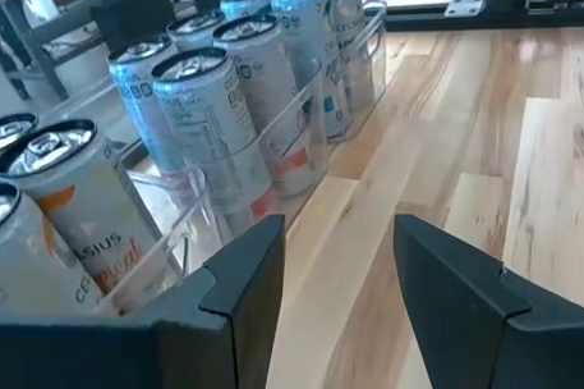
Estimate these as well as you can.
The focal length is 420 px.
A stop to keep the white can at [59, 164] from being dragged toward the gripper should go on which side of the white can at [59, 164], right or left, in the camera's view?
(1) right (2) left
1
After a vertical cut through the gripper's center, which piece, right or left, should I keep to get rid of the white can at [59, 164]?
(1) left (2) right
2
